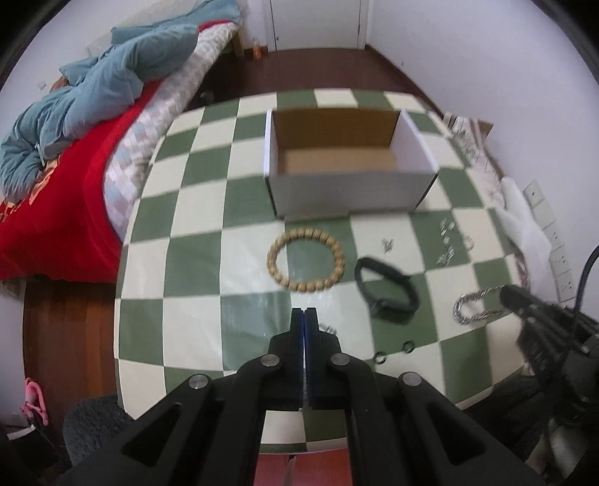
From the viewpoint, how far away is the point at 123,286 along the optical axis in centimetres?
23.9

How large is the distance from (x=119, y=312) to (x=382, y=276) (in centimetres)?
33.0

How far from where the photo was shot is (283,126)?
0.892 ft

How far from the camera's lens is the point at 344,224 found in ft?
0.855

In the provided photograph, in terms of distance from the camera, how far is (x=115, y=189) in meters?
0.303

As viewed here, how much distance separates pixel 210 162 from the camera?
312 mm

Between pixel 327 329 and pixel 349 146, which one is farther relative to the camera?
pixel 349 146

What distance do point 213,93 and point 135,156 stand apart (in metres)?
1.298

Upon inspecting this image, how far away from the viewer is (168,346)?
0.211m

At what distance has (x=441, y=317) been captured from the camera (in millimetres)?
213

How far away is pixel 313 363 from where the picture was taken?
0.258ft

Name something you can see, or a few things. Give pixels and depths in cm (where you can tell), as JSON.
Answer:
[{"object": "wooden bead bracelet", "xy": [305, 260]}, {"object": "bed", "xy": [55, 209]}, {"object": "black wristband", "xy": [387, 295]}, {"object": "open cardboard box", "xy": [348, 187], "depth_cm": 22.4}, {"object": "thin chain", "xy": [328, 329]}]

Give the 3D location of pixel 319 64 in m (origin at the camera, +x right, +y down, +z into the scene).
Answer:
(0.141, -1.502, 1.356)

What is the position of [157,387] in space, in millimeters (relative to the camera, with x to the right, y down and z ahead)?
(-164, 152, 191)

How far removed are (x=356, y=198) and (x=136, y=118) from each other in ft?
1.761

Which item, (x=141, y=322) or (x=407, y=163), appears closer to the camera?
(x=141, y=322)

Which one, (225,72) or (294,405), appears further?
(225,72)

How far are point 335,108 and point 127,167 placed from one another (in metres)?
0.385
